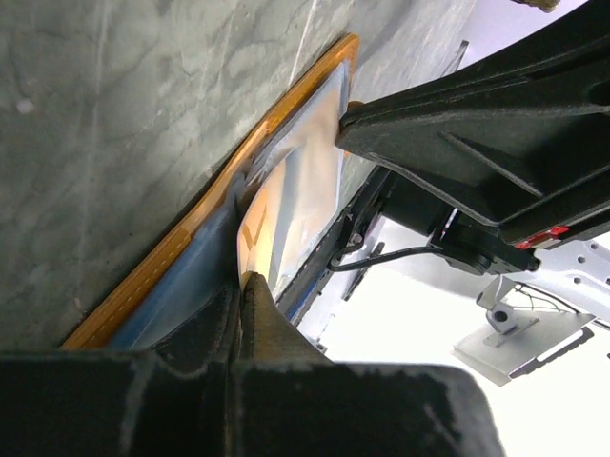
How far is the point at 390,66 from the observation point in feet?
0.802

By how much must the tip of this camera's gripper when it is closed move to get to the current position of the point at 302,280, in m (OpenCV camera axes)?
(0.019, 0.022, 0.178)

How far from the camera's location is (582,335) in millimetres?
699

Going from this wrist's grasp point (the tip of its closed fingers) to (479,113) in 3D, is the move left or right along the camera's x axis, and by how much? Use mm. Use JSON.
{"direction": "right", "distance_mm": 79}

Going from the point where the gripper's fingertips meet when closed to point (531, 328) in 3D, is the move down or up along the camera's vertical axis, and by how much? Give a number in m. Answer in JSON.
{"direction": "down", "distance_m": 0.175}

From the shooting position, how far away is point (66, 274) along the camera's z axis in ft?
0.257

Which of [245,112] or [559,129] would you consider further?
[559,129]

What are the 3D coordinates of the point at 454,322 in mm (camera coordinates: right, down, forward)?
(413, 263, 1192)

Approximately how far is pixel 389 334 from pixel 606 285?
0.910 m

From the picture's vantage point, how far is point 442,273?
1.162 m

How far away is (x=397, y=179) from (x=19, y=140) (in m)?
0.396

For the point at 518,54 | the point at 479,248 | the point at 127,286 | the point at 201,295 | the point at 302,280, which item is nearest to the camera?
the point at 127,286

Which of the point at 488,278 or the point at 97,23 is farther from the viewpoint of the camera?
the point at 488,278

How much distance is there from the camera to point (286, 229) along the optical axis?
0.544ft

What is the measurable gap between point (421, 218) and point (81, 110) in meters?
0.384

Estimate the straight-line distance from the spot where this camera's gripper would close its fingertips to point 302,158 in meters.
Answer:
0.048

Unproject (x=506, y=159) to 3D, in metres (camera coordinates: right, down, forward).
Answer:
(0.075, -0.026, 0.162)

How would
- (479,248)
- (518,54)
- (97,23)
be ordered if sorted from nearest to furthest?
(97,23), (518,54), (479,248)

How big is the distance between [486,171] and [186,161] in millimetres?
126

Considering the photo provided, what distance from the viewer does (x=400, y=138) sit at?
156 mm

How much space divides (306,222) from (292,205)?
2.6 centimetres

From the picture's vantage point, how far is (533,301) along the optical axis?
86.7 centimetres

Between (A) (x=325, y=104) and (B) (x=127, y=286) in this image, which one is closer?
(B) (x=127, y=286)

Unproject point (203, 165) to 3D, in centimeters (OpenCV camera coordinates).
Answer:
(-2.7, -1.7, 10.7)

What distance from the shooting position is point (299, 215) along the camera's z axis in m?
0.173

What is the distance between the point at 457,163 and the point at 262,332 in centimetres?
11.6

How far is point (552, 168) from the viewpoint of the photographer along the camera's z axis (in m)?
0.163
